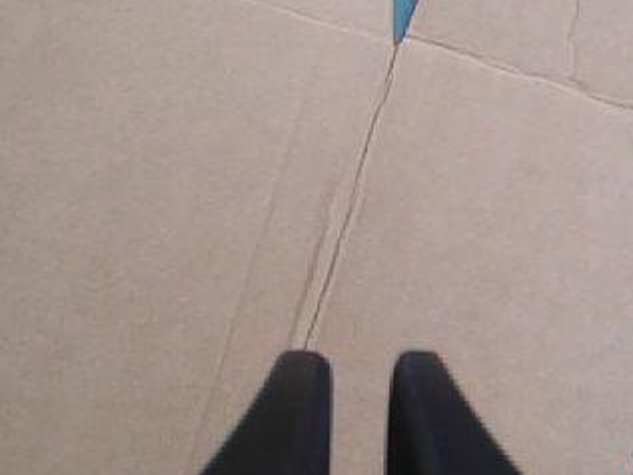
What's the camera's distance to point (562, 392)? 28.4 cm
What's the camera's distance to point (392, 36)? 28.4 cm
What's the camera's distance to the box seen at (72, 172)? 28.2 cm
What's the camera's distance to point (114, 422)? 28.1 cm
What's the camera's distance to point (80, 8)? 28.3 cm
What's the camera's distance to point (4, 440)? 28.0 cm
